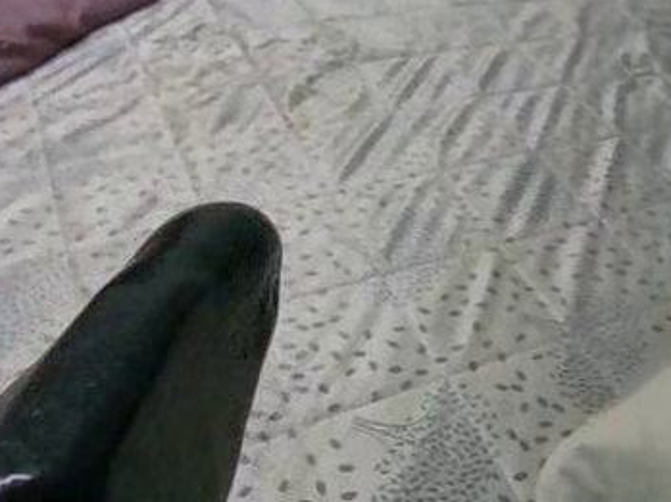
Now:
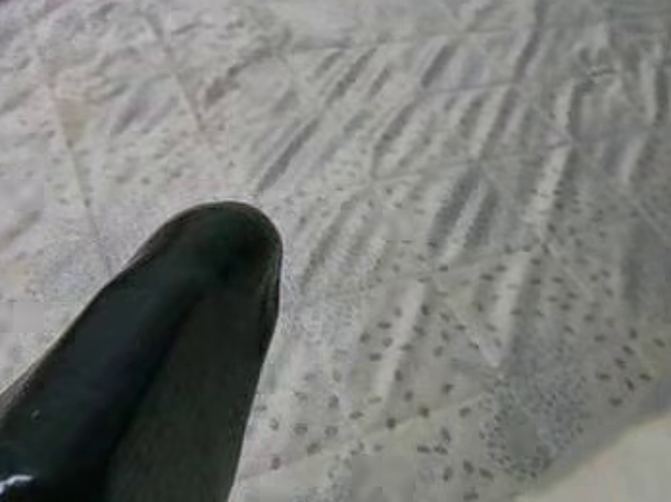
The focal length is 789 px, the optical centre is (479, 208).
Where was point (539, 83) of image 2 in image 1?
[586, 84]
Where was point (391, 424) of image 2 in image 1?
[472, 367]
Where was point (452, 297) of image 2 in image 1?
[519, 264]
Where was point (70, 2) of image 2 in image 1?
[165, 25]
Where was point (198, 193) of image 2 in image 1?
[292, 180]
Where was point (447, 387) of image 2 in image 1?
[519, 337]
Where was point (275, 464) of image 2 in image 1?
[375, 398]
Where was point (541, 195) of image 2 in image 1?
[593, 179]
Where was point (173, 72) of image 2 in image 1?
[259, 81]
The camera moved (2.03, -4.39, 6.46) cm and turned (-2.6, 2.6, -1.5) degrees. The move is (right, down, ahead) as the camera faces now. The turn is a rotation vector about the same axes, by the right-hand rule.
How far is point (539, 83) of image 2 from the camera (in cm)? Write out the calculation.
In image 1: (586, 84)
Lens distortion: small
Without the rotation = (586, 84) rotated by (2.6, -2.6, 1.5) degrees = (554, 50)
Shift in y = 50 - 83 = -33 px
Pixels from centre = 50 - 208 = -158 px
Depth = (focal length × move down - pixels from centre × move ahead) / shift = (789 × (-4.39) - (-158) × 6.46) / (-33) = (-3463.71 - (-1020.68)) / (-33) = -2443.03 / (-33) = 74.0 cm
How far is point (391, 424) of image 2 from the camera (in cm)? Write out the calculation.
In image 1: (472, 367)
Lens distortion: small
Without the rotation = (472, 367) rotated by (2.6, -2.6, 1.5) degrees = (433, 330)
Shift in y = 330 - 424 = -94 px
Pixels from centre = 330 - 208 = 122 px
Depth = (focal length × move down - pixels from centre × move ahead) / shift = (789 × (-4.39) - 122 × 6.46) / (-94) = (-3463.71 - 788.12) / (-94) = -4251.83 / (-94) = 45.2 cm
